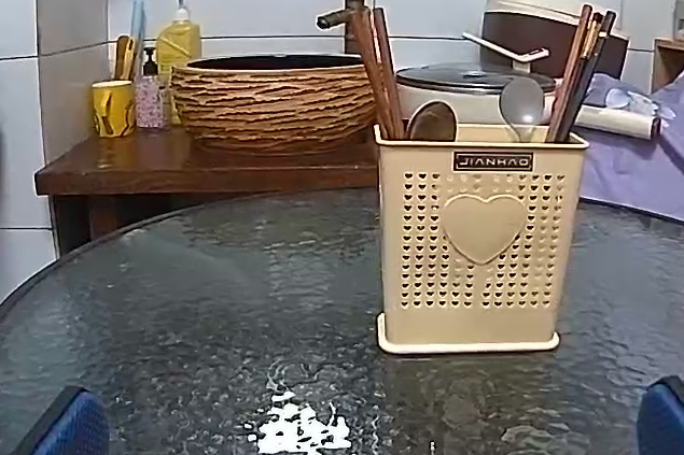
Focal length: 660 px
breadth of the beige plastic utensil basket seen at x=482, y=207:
13.3 cm
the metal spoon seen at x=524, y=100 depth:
48.2 cm
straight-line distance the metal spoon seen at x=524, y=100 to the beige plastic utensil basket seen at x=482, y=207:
9.9 cm
